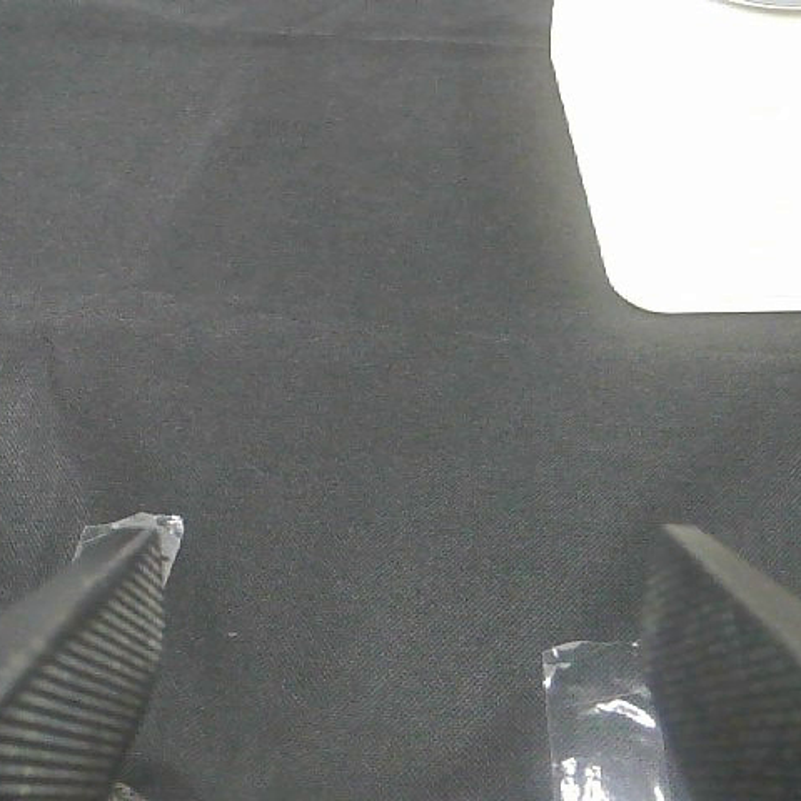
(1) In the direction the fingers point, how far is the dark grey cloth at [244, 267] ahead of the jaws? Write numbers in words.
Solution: Forty centimetres
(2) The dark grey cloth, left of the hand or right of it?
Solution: Left
